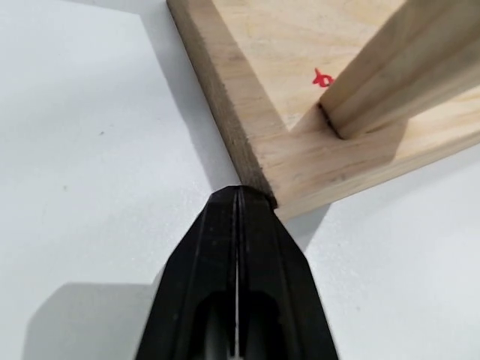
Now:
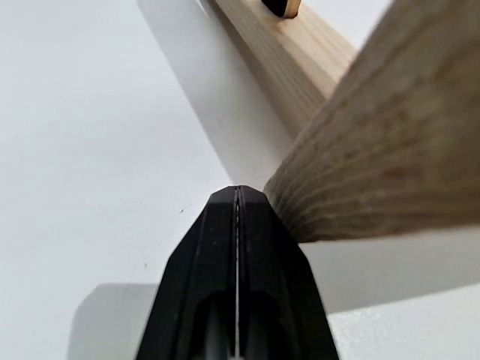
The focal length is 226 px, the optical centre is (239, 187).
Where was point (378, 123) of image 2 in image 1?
moved
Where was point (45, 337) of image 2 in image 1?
out of view
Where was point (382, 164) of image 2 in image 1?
moved
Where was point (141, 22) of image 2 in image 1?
out of view
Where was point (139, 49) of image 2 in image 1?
out of view
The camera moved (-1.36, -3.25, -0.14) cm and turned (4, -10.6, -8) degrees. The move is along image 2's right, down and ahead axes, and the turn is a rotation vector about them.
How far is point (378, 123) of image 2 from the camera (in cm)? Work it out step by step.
In image 1: it moved, so can't triangulate
Depth ≈ 4.6 cm
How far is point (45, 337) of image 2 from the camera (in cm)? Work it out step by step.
In image 1: out of view, so can't triangulate
Depth ≈ 8.7 cm
